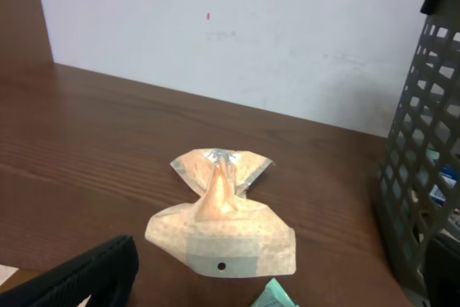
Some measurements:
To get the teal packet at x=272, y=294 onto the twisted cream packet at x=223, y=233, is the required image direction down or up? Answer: up
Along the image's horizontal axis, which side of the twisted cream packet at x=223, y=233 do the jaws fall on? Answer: right
